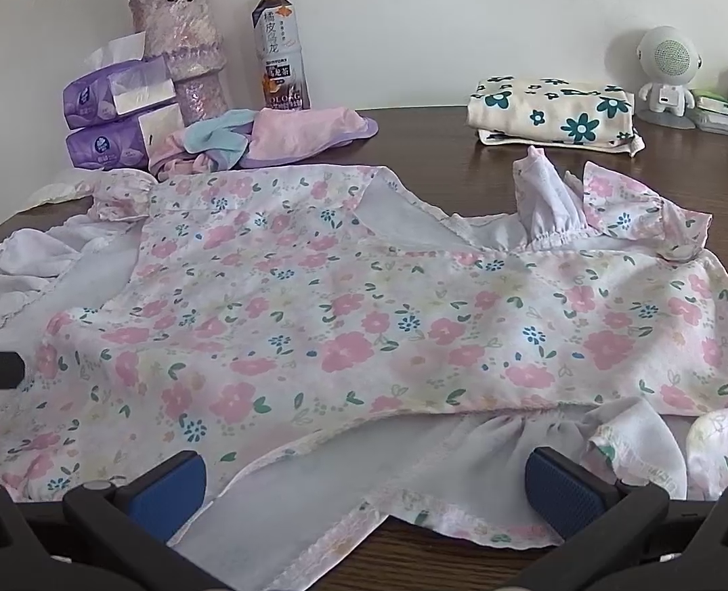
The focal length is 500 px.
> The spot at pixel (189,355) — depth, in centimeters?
about 21.0 cm
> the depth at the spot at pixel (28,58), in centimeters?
about 81.2 cm
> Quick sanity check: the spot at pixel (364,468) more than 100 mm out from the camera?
yes
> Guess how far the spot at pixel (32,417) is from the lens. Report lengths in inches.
about 8.1 in
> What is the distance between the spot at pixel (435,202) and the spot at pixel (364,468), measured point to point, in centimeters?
about 24.1 cm
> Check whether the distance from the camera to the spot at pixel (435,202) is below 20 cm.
no
